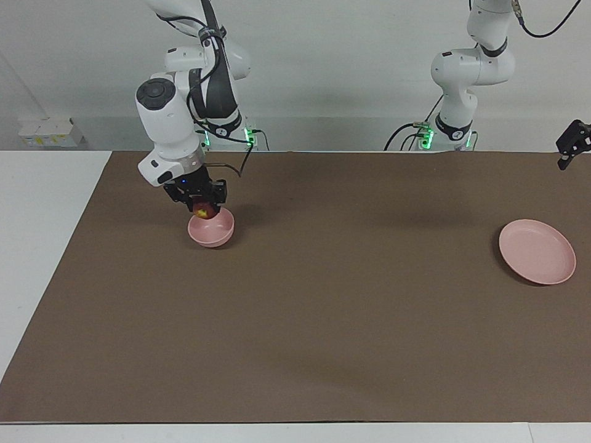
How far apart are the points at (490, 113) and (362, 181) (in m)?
1.12
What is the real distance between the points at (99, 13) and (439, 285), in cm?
163.1
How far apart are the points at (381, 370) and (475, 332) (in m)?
0.24
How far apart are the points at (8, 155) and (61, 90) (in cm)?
72.3
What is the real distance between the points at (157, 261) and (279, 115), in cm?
113.8
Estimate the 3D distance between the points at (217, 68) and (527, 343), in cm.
90.9
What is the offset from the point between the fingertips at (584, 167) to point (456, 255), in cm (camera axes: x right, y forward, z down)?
-15.0, 28.9, 19.5
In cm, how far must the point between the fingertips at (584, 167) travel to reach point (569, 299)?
38.7
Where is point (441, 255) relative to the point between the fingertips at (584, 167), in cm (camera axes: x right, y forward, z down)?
-19.1, 29.1, 19.4
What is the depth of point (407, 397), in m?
0.80
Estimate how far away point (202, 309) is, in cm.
91.7
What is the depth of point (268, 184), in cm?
116.1
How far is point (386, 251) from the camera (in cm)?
102.1
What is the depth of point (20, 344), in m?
0.86
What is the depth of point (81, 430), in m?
0.77
